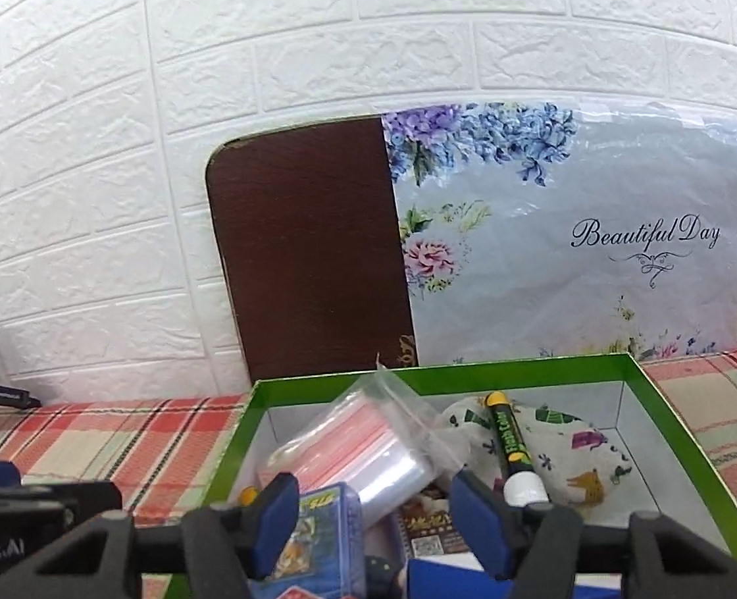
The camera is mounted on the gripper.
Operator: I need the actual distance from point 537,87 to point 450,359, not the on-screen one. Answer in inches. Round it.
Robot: Approximately 11 inches.
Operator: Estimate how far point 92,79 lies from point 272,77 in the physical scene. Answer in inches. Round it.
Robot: About 8 inches.
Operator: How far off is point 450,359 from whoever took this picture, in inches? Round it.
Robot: Roughly 18 inches.
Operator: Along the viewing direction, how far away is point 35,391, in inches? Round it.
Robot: I'd say 21 inches.
